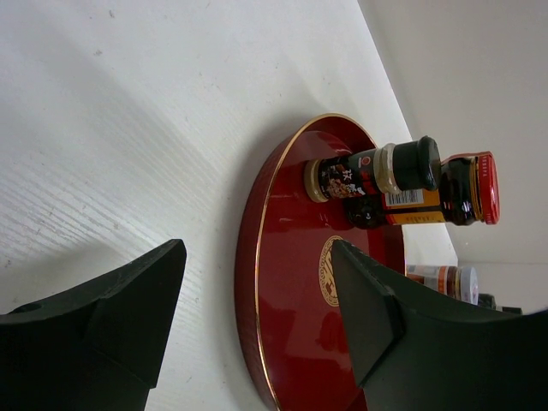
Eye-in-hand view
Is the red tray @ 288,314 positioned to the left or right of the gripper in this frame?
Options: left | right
right
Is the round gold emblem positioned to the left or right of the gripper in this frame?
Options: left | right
right
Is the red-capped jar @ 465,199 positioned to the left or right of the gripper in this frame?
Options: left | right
right
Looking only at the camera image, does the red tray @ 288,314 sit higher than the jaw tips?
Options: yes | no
no
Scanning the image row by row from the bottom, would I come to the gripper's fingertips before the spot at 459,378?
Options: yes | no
no
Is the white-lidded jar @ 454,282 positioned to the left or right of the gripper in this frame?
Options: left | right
right
